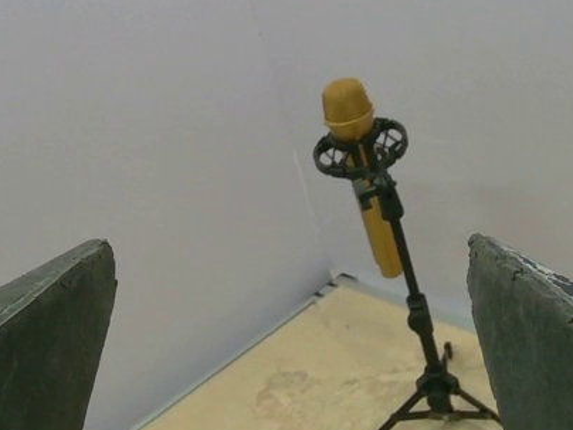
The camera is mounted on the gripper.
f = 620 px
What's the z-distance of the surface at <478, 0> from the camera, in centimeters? 56.7 centimeters.
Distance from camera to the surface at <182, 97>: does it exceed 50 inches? Nope.
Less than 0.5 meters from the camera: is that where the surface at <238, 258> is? Nope.
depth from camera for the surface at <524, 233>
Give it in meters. 0.668 meters.
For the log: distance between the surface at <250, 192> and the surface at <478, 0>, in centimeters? 44.4 centimeters.
